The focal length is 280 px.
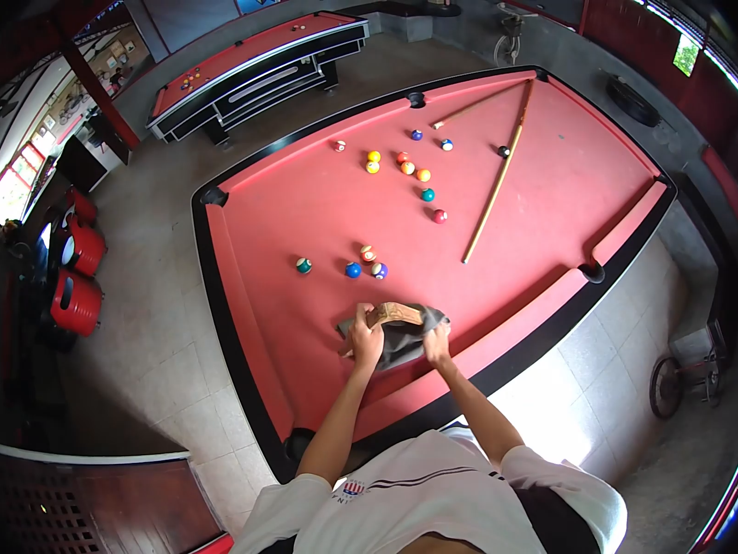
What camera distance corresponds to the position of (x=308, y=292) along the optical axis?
0.81m

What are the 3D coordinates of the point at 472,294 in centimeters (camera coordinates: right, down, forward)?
(29.0, 4.9, 75.6)

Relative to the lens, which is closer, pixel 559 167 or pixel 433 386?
pixel 433 386

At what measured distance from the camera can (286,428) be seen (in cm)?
63.4

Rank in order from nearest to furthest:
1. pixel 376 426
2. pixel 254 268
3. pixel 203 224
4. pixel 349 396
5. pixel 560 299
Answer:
pixel 349 396 < pixel 376 426 < pixel 560 299 < pixel 254 268 < pixel 203 224

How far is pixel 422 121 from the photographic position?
104.8cm

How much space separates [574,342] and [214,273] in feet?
5.78

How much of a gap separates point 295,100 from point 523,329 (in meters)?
2.69

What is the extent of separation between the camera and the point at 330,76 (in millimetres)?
2230

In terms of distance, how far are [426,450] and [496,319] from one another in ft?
1.44

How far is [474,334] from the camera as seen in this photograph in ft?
2.37

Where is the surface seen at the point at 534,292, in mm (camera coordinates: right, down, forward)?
(490, 43, 735)

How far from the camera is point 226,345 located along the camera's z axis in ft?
2.41

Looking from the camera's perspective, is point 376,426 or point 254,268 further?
point 254,268

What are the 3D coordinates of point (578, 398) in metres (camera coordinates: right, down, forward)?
(1.174, 0.668, 1.153)

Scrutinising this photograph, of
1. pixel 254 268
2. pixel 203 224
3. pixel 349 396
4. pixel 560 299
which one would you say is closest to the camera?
pixel 349 396

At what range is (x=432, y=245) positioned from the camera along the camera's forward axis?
82.2 centimetres

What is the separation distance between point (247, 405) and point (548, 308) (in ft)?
2.86

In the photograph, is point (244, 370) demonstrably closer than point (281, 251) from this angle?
Yes

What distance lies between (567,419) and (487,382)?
107.8 cm

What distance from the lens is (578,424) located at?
3.601 feet

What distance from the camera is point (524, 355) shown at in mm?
661

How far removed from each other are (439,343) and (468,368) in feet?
0.46
